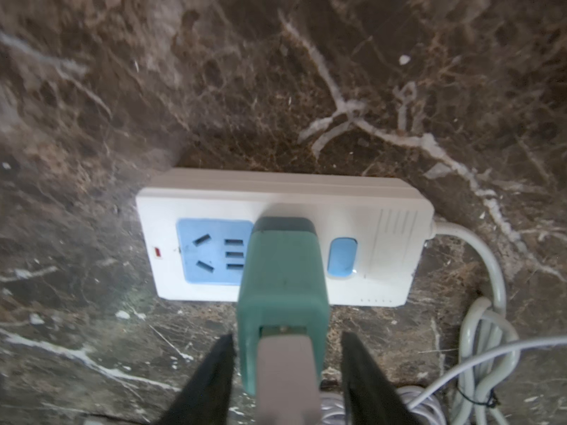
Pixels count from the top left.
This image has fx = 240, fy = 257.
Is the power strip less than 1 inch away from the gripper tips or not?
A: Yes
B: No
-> B
